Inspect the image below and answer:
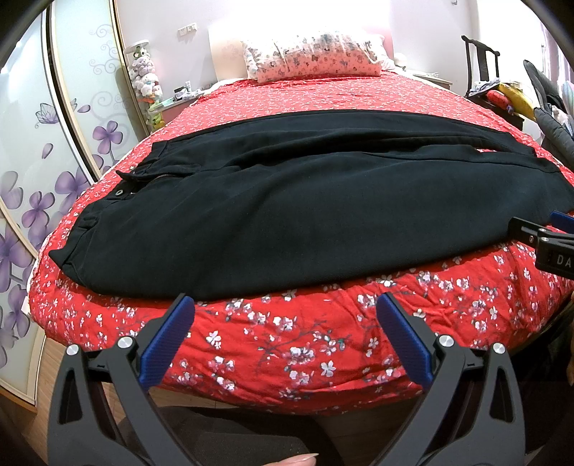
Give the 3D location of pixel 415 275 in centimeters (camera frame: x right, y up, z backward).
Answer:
(8.9, -2.8, -13.3)

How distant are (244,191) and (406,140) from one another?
239mm

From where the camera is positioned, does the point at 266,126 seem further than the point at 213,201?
Yes

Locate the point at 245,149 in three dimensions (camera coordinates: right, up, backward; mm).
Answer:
(-59, 123, -297)

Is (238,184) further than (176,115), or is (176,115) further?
(176,115)

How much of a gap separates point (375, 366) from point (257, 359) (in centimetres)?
6.7

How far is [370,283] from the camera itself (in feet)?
0.45

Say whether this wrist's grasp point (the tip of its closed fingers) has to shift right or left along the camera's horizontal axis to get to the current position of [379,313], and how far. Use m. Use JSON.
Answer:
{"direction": "right", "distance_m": 0.050}

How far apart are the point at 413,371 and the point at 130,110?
2.37m

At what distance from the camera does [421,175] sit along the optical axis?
0.20 metres

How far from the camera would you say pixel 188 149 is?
0.32 meters

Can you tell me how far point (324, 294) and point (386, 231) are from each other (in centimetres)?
6.6

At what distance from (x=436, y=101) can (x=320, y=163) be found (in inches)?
26.71

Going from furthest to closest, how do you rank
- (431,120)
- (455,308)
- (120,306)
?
(431,120)
(120,306)
(455,308)

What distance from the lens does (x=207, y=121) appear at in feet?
1.83

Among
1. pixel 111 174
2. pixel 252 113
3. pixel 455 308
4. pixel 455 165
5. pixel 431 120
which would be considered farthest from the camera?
pixel 252 113

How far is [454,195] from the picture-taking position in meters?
0.17

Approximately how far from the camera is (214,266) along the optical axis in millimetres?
154

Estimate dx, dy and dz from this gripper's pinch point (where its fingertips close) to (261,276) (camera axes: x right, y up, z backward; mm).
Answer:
(-16, 7, -17)

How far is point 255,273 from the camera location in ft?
0.49

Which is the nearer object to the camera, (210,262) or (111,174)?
(210,262)

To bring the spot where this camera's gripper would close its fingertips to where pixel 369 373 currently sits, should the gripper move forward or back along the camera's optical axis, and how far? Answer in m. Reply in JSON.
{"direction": "back", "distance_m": 0.032}

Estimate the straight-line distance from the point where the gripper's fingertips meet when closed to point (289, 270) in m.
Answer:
0.02

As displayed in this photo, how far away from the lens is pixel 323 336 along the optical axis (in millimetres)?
119

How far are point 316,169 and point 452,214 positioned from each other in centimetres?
14.1

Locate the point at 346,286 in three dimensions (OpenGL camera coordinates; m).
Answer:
(0.039, -0.033, -0.138)

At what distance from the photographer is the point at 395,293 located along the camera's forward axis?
12.8 centimetres
